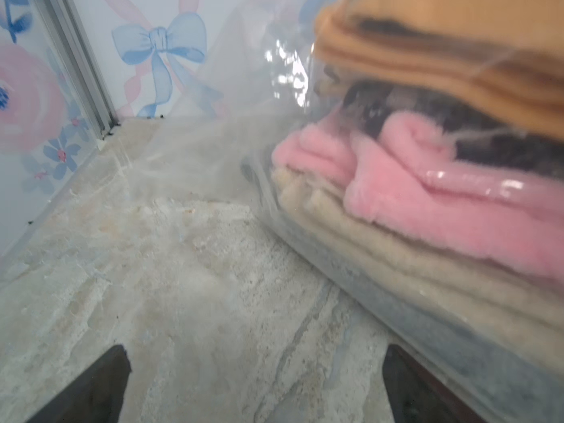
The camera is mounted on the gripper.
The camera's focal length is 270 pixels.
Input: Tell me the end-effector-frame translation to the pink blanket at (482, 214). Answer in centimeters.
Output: 9.8 centimeters to the right / 3.1 centimeters up / 4.0 centimeters forward.
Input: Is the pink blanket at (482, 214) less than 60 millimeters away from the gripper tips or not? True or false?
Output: False.
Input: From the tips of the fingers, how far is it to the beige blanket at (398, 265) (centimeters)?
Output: 8.6 centimeters.
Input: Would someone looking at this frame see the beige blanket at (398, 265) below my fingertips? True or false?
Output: False.
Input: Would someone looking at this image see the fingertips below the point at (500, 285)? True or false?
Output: True.
